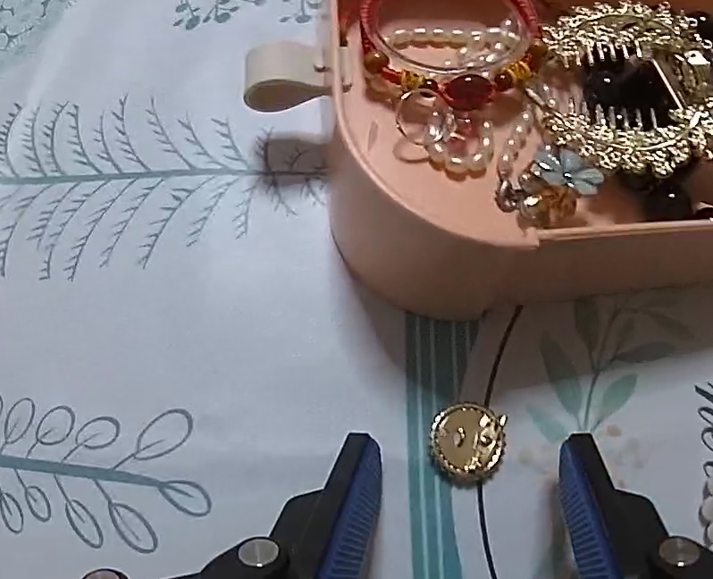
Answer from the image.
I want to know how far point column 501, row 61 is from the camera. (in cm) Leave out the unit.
15.4
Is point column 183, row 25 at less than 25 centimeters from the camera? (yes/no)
yes
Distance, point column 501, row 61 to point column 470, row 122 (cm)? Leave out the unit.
2.3
